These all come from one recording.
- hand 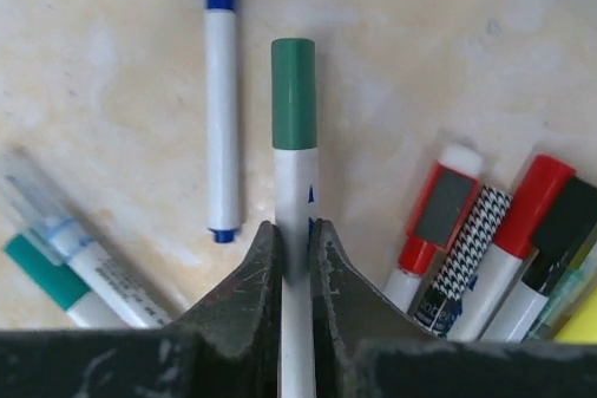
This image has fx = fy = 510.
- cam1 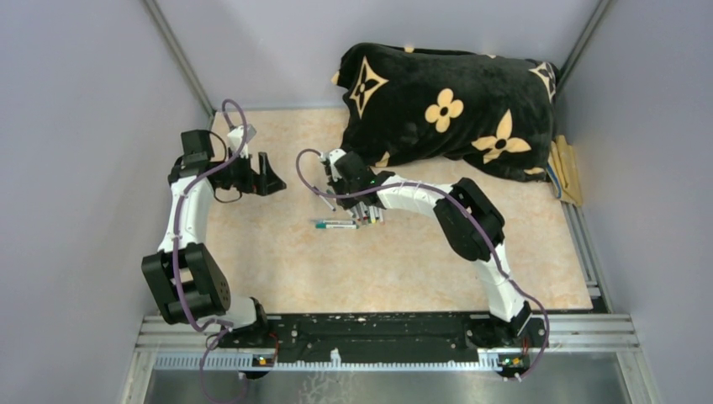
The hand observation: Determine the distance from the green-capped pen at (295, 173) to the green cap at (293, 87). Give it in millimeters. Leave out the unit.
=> 23
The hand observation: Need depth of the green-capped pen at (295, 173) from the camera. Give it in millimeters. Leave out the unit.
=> 140
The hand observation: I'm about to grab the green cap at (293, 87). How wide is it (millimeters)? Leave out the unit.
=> 12
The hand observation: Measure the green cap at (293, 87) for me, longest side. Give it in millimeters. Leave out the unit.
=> 30
